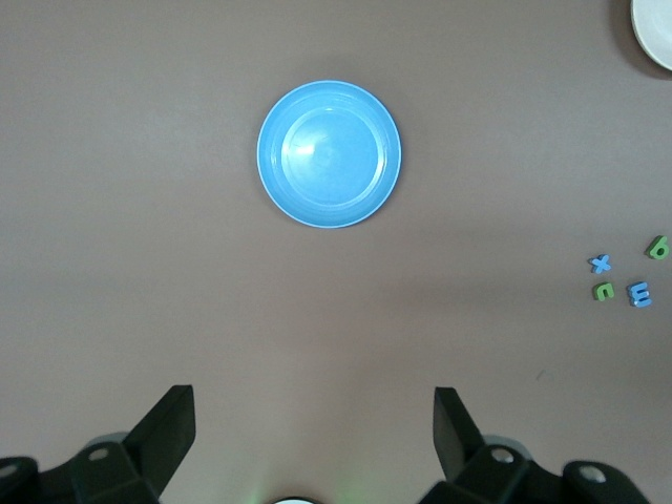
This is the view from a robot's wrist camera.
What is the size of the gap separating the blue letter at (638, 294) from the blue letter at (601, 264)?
4.2 cm
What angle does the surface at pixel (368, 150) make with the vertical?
84°
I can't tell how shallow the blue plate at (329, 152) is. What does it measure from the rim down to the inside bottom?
1.7 cm
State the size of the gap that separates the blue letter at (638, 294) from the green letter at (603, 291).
2.2 cm
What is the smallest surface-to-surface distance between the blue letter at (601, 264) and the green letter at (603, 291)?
1.6 cm
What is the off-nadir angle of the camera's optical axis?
11°
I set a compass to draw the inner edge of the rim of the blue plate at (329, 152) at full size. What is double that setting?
18.5 cm
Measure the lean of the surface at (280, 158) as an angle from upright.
71°
